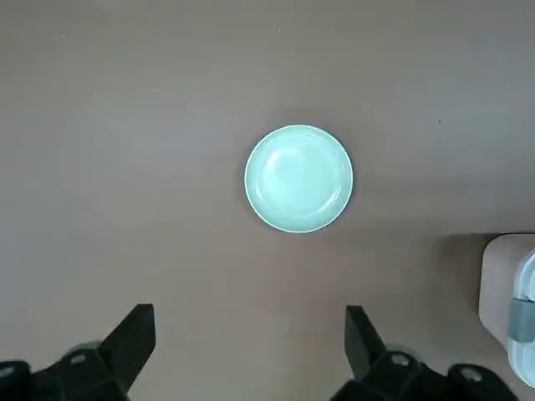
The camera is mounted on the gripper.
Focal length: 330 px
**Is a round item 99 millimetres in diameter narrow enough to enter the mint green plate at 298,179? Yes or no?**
Yes

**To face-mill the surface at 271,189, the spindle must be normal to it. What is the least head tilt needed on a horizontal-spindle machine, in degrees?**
88 deg

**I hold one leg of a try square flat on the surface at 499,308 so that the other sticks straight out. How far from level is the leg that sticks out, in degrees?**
12 deg

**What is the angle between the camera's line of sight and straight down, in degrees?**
8 deg

